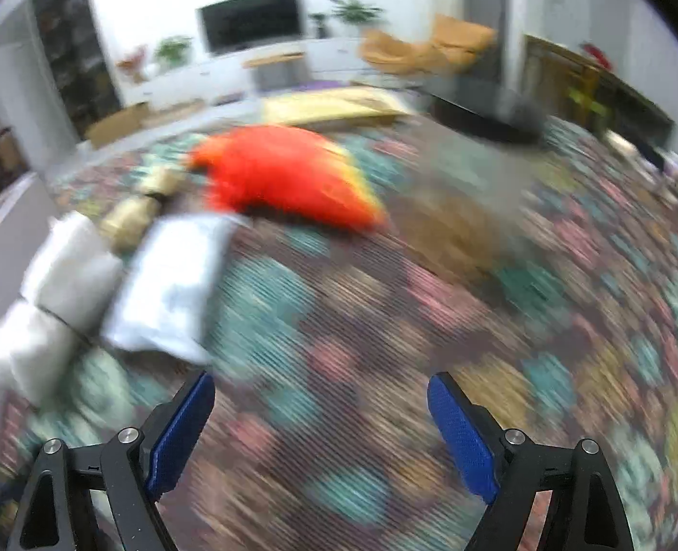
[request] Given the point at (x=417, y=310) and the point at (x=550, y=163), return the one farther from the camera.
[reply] The point at (x=550, y=163)
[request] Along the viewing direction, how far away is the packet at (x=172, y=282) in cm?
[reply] Approximately 17.6cm
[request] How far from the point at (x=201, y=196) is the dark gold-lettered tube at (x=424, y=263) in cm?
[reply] Not in frame
